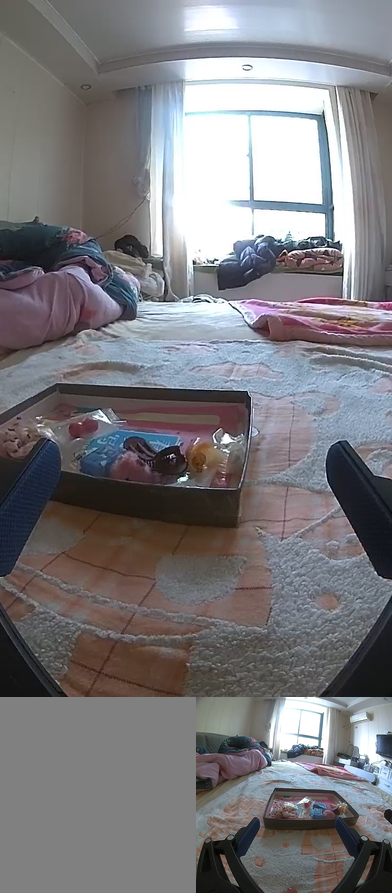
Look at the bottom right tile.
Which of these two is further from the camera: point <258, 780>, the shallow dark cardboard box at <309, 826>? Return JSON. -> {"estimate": "point <258, 780>"}
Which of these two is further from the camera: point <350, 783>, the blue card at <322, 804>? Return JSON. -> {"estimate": "point <350, 783>"}
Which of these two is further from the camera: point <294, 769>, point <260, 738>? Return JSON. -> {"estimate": "point <260, 738>"}
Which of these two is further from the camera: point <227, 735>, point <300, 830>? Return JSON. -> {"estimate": "point <227, 735>"}
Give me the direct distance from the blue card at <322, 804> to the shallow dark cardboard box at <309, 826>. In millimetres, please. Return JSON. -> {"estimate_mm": 164}
